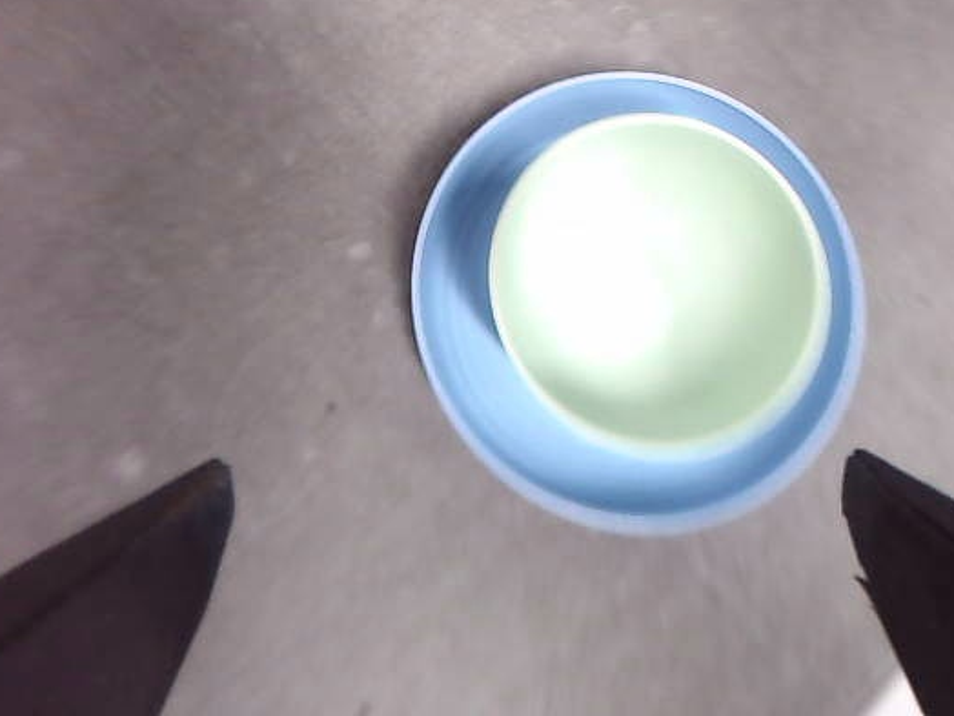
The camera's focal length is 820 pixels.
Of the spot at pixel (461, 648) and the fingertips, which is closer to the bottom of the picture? the spot at pixel (461, 648)
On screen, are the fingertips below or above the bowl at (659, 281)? below
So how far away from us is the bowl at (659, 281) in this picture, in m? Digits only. 0.386
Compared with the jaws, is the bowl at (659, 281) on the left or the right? right
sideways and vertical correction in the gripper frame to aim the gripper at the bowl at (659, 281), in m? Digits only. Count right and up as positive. 0.054, -0.065
